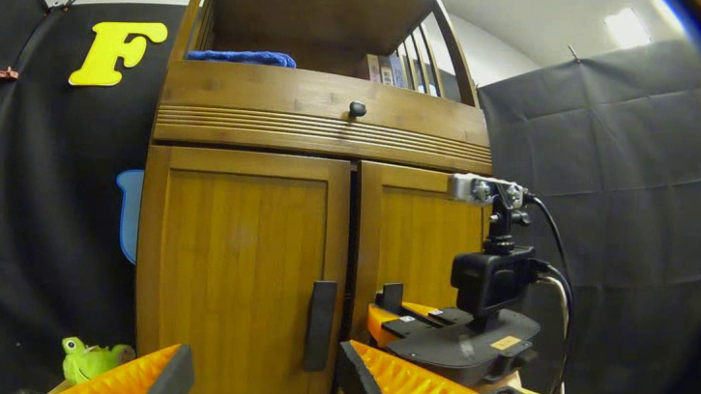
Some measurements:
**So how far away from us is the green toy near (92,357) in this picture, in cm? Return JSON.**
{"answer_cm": 31.7}

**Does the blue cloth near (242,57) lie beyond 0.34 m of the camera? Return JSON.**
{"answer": true}

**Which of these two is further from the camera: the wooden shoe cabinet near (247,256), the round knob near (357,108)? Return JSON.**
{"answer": "round knob"}

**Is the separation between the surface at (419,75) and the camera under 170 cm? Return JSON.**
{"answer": true}

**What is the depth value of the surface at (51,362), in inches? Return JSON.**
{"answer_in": 17.3}

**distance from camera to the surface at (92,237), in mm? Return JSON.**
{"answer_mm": 590}

